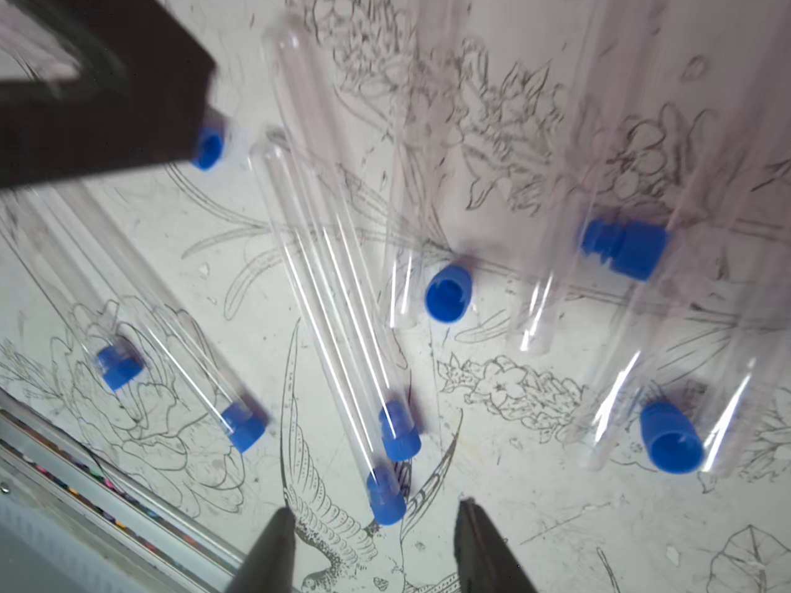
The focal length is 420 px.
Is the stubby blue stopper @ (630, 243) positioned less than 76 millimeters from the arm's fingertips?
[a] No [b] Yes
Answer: [a] No
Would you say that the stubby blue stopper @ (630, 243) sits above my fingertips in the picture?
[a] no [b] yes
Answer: [b] yes
